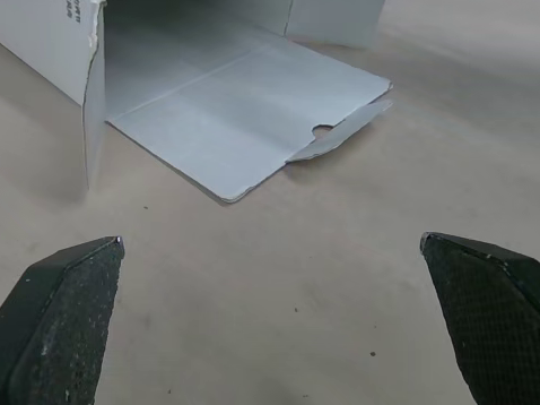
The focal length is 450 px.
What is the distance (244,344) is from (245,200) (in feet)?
0.228

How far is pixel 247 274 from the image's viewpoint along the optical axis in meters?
0.166

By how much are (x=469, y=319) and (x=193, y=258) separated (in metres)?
0.107

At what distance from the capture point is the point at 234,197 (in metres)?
0.196

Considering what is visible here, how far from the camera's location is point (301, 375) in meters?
0.139

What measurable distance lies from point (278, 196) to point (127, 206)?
0.214ft

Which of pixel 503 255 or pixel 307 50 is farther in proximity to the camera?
pixel 307 50

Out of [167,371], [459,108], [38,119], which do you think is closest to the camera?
[167,371]

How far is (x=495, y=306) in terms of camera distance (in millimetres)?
76

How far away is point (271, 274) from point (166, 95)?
132 mm

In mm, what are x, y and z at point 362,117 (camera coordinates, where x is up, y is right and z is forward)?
(47, 51, 254)

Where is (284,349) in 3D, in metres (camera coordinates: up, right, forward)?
(-0.048, 0.005, 0.145)

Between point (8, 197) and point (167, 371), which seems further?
point (8, 197)

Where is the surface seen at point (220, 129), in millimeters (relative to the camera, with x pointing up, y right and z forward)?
(37, -25, 231)

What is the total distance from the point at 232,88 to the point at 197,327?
0.158 m

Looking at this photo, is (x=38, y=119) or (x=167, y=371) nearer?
(x=167, y=371)

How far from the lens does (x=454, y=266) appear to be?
91mm

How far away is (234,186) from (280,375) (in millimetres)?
90

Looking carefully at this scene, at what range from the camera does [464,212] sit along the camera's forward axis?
207mm

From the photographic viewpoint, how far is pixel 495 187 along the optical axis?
0.223m

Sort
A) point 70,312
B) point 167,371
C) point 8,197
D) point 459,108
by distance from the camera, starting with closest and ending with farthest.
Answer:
point 70,312 < point 167,371 < point 8,197 < point 459,108

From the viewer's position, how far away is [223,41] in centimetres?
30.5

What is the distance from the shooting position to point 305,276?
168mm
